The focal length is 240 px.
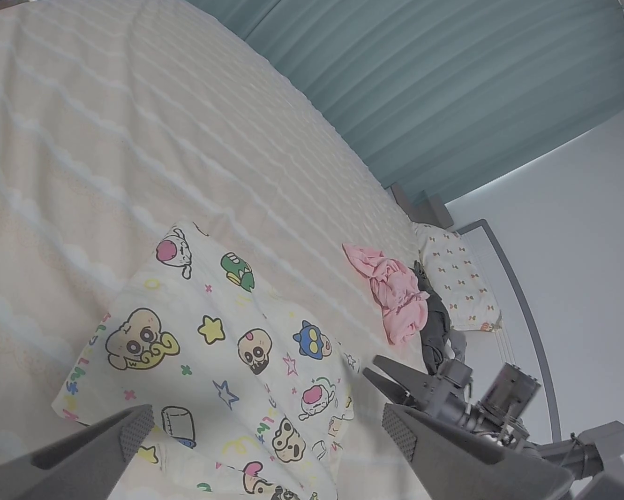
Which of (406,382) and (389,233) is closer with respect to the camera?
(406,382)

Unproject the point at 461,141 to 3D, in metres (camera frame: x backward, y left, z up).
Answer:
(-1.475, -0.997, 0.730)

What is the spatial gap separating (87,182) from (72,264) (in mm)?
91

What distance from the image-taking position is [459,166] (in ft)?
5.316

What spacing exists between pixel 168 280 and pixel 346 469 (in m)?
0.345

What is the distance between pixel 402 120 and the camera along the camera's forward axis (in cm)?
138.5

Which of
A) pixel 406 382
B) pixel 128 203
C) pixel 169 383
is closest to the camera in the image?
pixel 169 383

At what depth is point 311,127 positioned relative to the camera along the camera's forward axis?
86.0 centimetres

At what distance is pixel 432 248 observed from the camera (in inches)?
51.34

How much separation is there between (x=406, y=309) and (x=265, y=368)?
1.513ft

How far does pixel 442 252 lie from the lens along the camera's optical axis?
1.306 meters

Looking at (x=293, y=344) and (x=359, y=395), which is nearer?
(x=293, y=344)

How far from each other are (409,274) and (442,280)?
64.9 centimetres

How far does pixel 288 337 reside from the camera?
0.250 m

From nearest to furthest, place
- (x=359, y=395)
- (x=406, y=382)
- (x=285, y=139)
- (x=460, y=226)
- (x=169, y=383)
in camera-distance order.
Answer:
(x=169, y=383), (x=406, y=382), (x=359, y=395), (x=285, y=139), (x=460, y=226)

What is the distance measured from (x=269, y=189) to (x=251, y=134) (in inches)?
6.23

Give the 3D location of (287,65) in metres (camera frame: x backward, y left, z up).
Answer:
(-1.162, 0.093, 0.993)

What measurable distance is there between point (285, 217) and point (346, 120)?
1.230 meters

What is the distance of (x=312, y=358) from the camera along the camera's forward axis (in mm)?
260

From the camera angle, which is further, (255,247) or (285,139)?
(285,139)

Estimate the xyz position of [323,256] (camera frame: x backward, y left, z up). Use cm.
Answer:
(-46.9, -2.2, -1.1)

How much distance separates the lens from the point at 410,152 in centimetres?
153.8

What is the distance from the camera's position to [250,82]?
64.9cm
